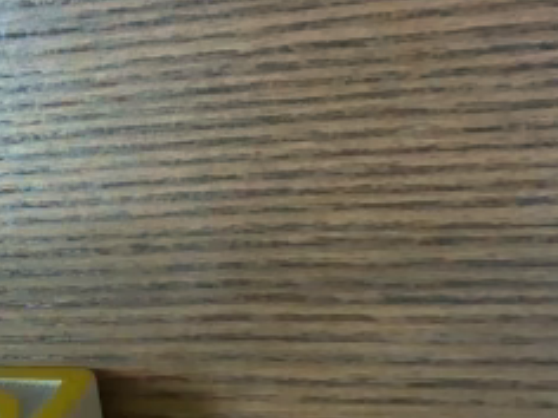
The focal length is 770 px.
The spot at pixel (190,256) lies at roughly 9.7 cm from the camera.
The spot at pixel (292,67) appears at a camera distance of 9.0 cm.
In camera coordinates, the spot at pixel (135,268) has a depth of 9.8 cm.
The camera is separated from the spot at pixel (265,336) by 9.8 cm.
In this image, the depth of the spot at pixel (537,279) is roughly 9.3 cm.
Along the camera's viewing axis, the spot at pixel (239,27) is 9.0 cm out.
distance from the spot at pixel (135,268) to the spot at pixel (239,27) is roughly 3.2 cm
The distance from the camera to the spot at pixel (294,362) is 9.9 cm.
